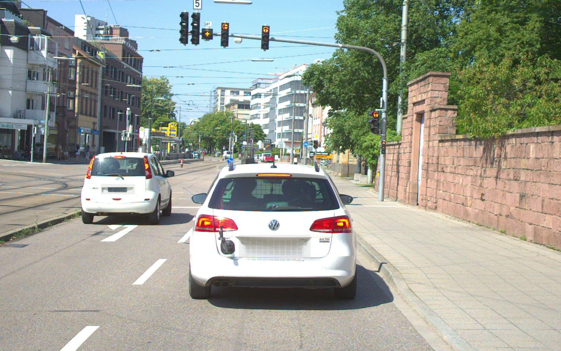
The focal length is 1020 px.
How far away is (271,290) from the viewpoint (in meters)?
9.65

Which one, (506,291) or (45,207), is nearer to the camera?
(506,291)

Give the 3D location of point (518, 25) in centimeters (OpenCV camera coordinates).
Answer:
(822, -516, 3528)

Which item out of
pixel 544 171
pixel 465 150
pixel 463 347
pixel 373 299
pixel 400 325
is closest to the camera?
pixel 463 347

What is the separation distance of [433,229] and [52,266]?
894 centimetres

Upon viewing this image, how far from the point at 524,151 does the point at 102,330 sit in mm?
11580

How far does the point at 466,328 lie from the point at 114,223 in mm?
14057

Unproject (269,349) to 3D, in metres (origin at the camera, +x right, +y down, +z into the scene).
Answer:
(-0.09, 1.39, 8.19)

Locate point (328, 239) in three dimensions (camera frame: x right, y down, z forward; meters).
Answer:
(0.45, 0.60, 9.67)

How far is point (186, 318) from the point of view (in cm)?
975

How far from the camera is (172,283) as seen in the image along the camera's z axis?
12308mm

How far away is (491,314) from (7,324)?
15.1 feet

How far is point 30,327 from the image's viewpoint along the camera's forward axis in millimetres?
9121

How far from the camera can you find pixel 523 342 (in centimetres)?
851

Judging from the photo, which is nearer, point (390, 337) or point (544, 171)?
point (390, 337)

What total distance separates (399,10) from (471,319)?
1715 inches

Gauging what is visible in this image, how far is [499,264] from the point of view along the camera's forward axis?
13.9 meters

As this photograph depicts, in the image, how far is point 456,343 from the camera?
8.46 metres

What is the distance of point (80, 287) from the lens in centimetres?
1200

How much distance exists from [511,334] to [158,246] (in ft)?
30.9

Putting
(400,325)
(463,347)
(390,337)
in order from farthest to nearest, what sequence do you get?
(400,325), (390,337), (463,347)

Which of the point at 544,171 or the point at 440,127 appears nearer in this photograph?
the point at 544,171

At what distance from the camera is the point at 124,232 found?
19935 millimetres
